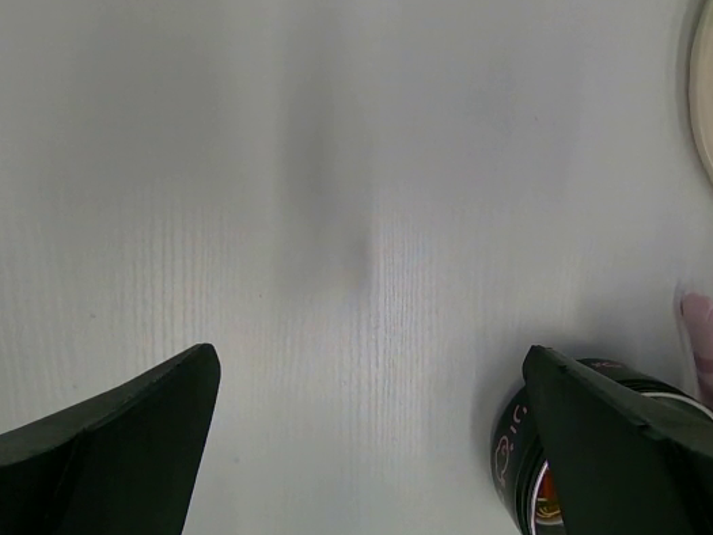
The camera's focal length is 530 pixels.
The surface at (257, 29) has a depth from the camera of 269 mm.
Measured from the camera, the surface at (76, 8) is 259 mm away.
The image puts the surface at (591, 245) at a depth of 304 mm.
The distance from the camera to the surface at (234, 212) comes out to 279 mm.
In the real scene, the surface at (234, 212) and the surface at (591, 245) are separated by 203 mm, point to point.
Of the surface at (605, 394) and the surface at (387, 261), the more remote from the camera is the surface at (387, 261).
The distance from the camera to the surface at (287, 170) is 279 mm.
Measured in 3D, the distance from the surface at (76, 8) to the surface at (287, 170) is 121 mm.
